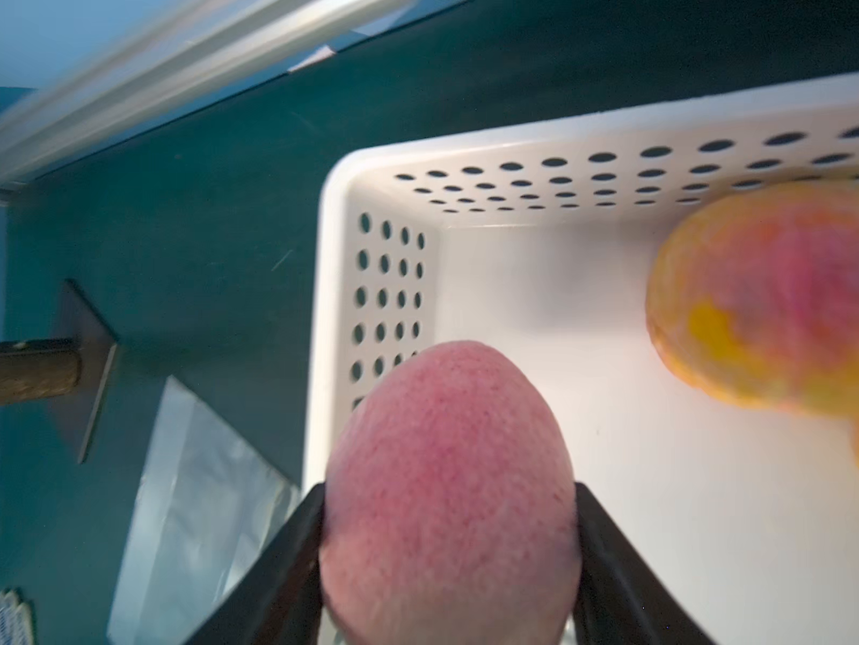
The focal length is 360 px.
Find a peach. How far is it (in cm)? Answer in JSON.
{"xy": [450, 554], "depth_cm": 6.6}
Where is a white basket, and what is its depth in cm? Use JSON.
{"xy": [543, 209], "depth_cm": 16.5}
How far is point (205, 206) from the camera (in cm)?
31.6
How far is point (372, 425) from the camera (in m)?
0.080
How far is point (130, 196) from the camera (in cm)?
37.4
